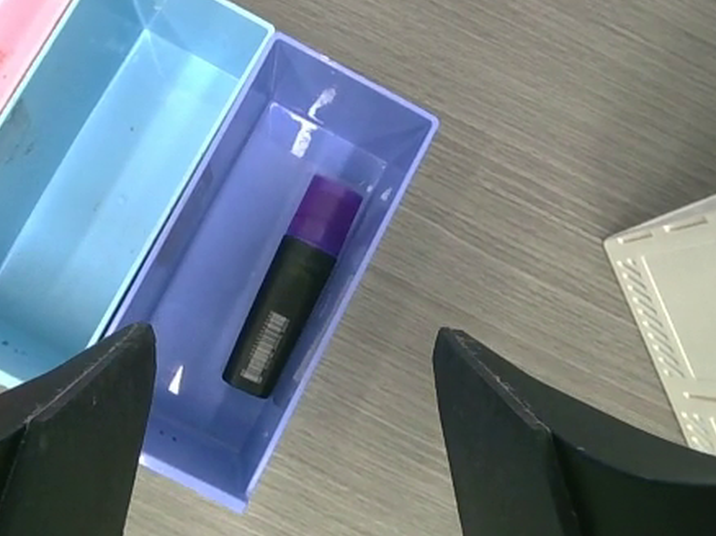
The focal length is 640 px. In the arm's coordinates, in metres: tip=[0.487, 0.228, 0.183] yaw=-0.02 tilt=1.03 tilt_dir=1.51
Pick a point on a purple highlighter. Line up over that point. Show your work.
Purple highlighter: at (313, 241)
Where the gripper would land: (275, 352)
Gap right in the picture ≈ 0.017 m
Gap up in the picture ≈ 0.050 m
Picture right, in the arm's axes = (cos(yaw), sin(yaw)) = (cos(-0.02), sin(-0.02)) = (1.000, -0.020)
Picture up, in the arm's axes = (-sin(yaw), cos(yaw)) = (0.020, 1.000)
Move = gap right × picture right + gap up × picture up = 0.017 × (1.000, -0.020) + 0.050 × (0.020, 1.000) = (0.018, 0.050) m
Target = tip + move = (0.487, 0.228) + (0.018, 0.050) = (0.505, 0.278) m
Distance to move = √(0.018² + 0.050²) = 0.053 m
Lined up before moving (within 0.02 m)? 0.053 ≥ 0.02, so no
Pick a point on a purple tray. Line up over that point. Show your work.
Purple tray: at (309, 118)
Where the gripper would land: (275, 352)
Gap right in the picture ≈ 0.016 m
Gap up in the picture ≈ 0.113 m
Picture right, in the arm's axes = (cos(yaw), sin(yaw)) = (cos(-0.02), sin(-0.02)) = (1.000, -0.020)
Picture up, in the arm's axes = (-sin(yaw), cos(yaw)) = (0.020, 1.000)
Move = gap right × picture right + gap up × picture up = 0.016 × (1.000, -0.020) + 0.113 × (0.020, 1.000) = (0.018, 0.113) m
Target = tip + move = (0.487, 0.228) + (0.018, 0.113) = (0.505, 0.341) m
Distance to move = √(0.018² + 0.113²) = 0.114 m
Lined up before moving (within 0.02 m)? 0.114 ≥ 0.02, so no
